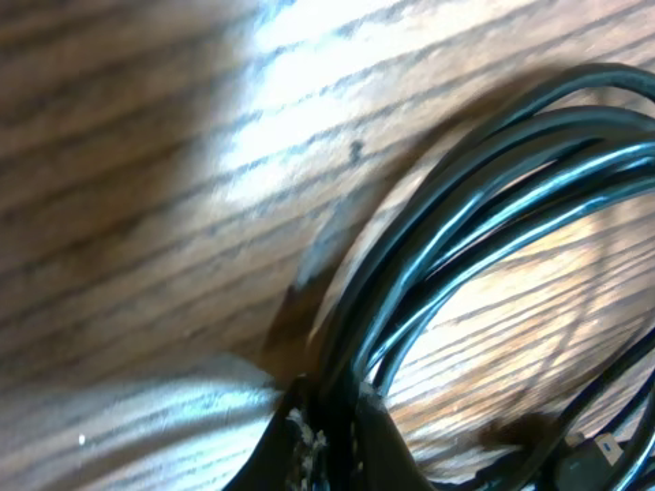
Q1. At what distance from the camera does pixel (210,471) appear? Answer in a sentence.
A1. Its depth is about 4.1 inches.

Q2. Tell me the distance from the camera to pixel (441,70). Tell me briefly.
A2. 3.3 inches.

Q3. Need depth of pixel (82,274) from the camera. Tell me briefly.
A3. 2.9 inches or so.

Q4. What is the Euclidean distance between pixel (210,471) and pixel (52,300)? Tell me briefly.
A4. Estimated: 2.2 inches.

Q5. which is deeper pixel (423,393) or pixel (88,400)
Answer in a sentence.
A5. That would be pixel (423,393).

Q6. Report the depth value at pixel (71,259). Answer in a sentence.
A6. I'd estimate 2.8 inches.

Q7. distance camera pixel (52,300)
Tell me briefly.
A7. Roughly 2.9 inches from the viewpoint.

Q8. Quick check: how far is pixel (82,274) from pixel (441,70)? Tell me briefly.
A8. 2.9 inches

